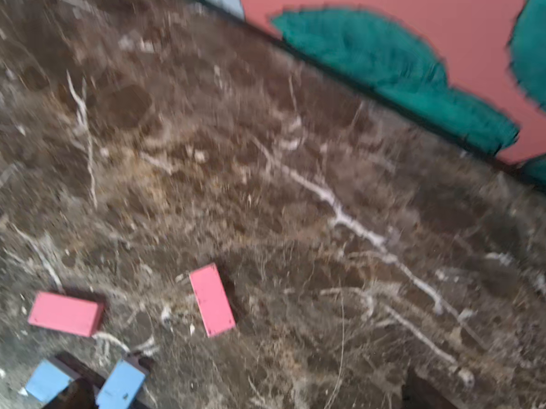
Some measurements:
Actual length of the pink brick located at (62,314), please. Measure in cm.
Somewhere around 6.4 cm.
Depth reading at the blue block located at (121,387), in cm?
It's about 28.2 cm away.
